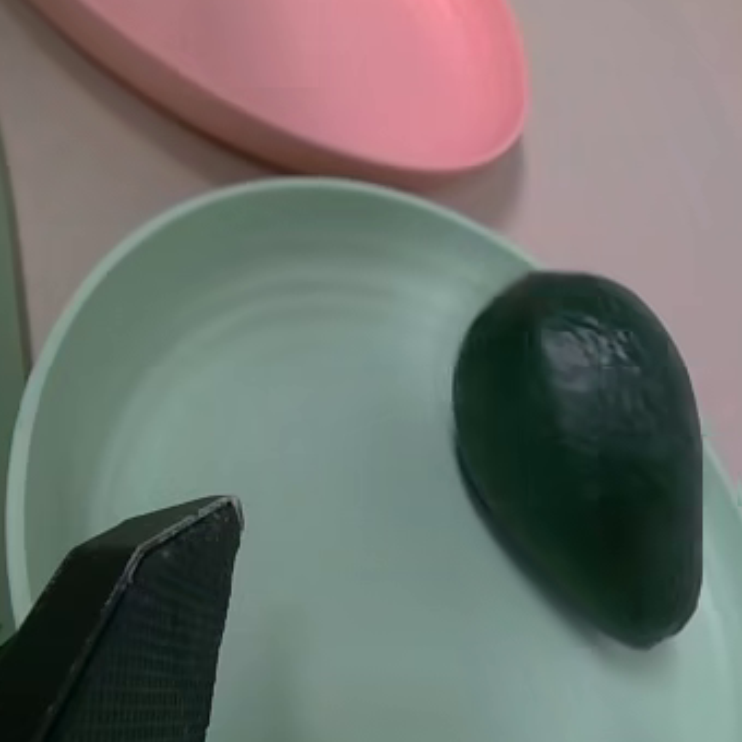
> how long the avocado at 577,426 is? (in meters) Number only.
0.075
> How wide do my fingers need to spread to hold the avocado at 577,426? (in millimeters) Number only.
53
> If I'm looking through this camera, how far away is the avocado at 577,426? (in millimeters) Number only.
175
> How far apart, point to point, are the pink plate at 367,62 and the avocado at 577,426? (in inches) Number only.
6.5
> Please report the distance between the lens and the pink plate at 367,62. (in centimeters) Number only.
27.5
